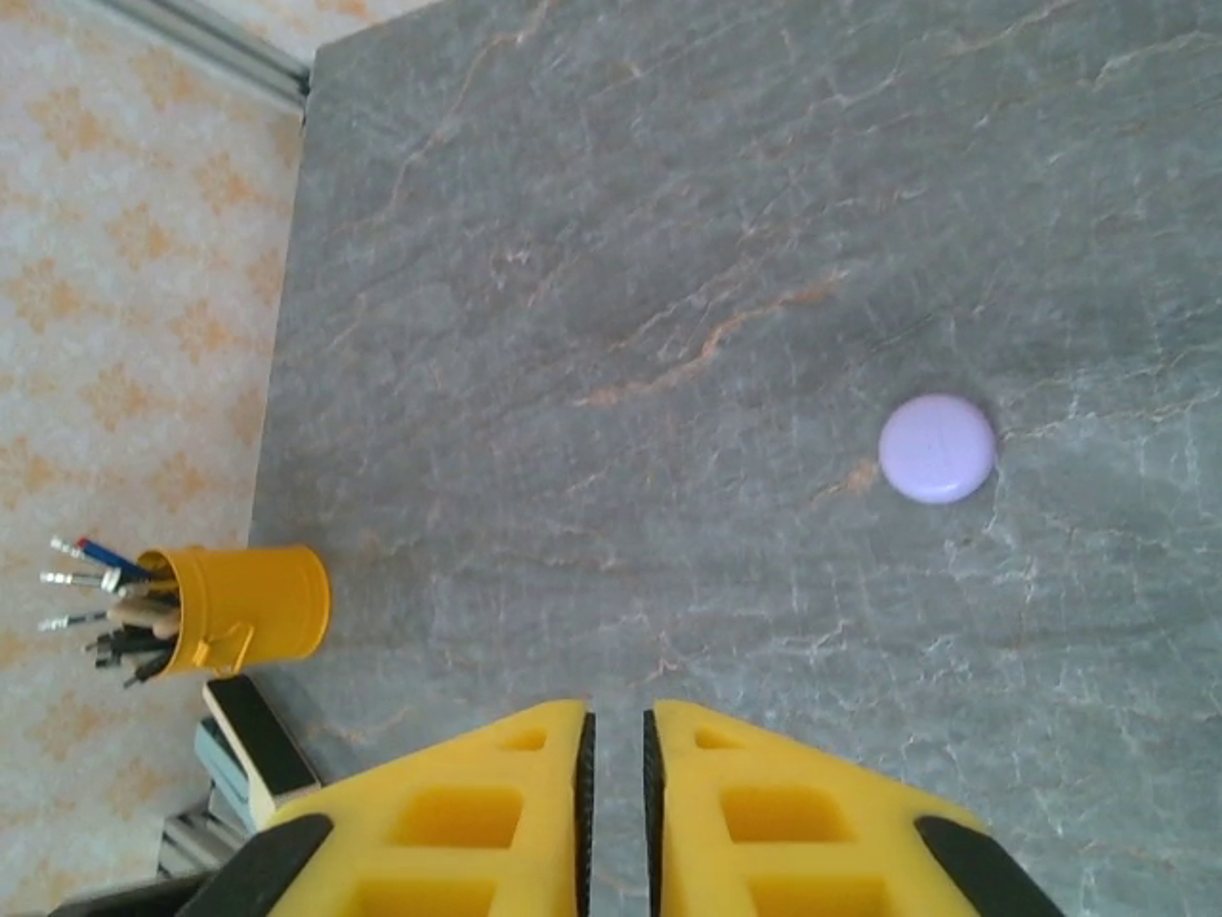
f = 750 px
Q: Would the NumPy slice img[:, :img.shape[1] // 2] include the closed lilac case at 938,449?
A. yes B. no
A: B.
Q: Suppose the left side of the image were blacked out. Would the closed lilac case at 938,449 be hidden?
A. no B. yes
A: A.
